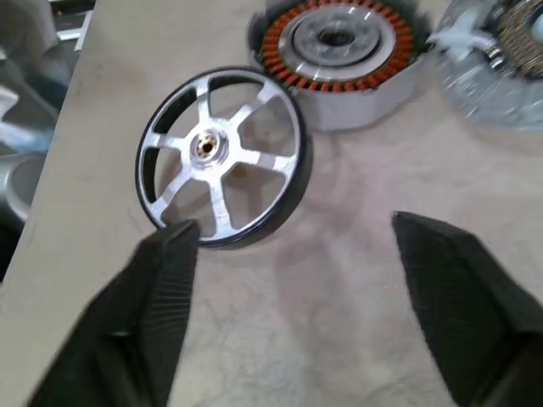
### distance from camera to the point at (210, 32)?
0.228 meters.

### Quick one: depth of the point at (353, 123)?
0.171 meters.

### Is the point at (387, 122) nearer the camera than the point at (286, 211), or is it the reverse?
The point at (286, 211).

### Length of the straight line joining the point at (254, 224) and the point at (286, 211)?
0.015 meters.

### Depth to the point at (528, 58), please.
0.149 meters.

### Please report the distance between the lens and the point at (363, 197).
0.156 meters.

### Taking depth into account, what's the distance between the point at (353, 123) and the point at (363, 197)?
0.041 meters.

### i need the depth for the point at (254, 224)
0.140 meters.

